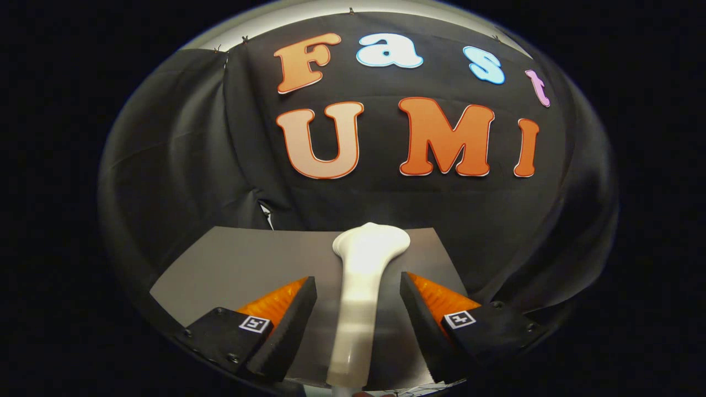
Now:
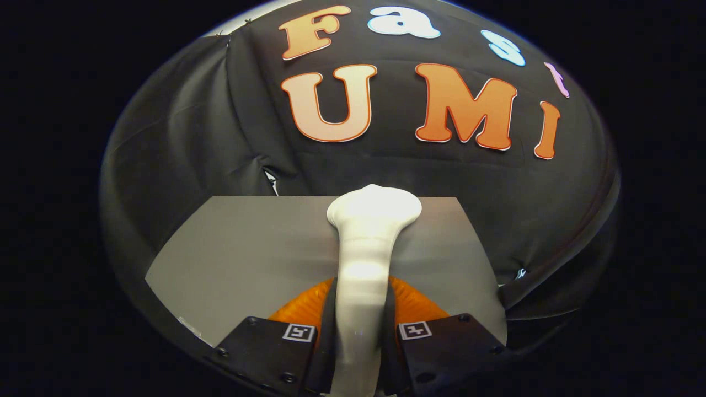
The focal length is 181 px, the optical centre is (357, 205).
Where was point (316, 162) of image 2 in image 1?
[309, 197]
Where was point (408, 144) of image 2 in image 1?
[394, 178]
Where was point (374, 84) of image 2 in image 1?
[361, 122]
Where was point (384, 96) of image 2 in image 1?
[371, 133]
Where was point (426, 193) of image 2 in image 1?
[412, 223]
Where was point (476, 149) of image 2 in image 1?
[457, 178]
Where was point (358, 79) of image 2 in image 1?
[347, 117]
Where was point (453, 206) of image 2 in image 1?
[432, 236]
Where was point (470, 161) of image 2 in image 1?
[451, 190]
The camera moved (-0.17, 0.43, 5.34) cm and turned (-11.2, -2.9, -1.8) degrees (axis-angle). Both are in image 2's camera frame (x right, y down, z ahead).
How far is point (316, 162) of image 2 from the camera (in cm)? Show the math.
Match in image 1: (309, 197)
Lens distortion: too large to triangulate
Depth by eye ≈ 73.7 cm
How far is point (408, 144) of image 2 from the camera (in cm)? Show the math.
Match in image 1: (394, 178)
Lens distortion: too large to triangulate
Depth by eye ≈ 58.8 cm
